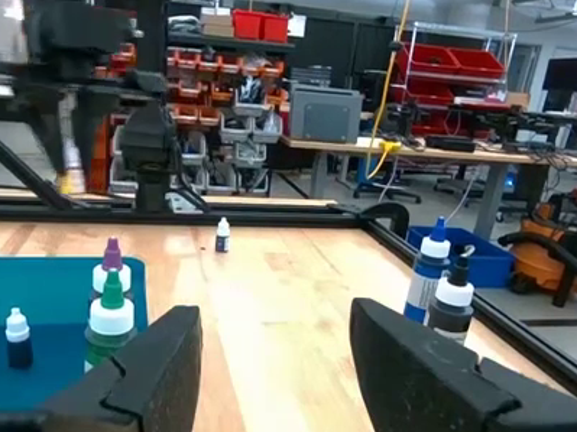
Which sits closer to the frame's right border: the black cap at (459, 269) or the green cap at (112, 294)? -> the black cap
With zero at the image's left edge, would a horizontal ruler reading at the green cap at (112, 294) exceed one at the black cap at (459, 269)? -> no
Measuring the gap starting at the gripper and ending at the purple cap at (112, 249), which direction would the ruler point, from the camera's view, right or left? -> left
